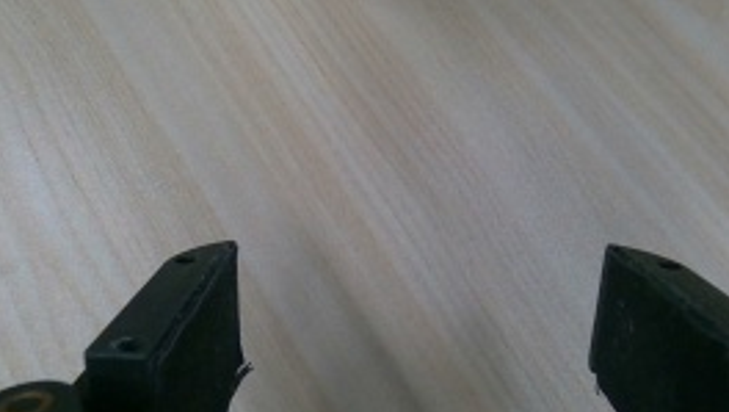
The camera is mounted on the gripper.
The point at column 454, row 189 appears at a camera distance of fourteen centimetres.
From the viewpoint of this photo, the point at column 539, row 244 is fourteen centimetres away.
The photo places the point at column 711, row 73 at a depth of fifteen centimetres.
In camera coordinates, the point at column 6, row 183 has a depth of fourteen centimetres.
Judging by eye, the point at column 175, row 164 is fourteen centimetres from the camera.
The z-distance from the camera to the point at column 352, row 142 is fourteen centimetres.
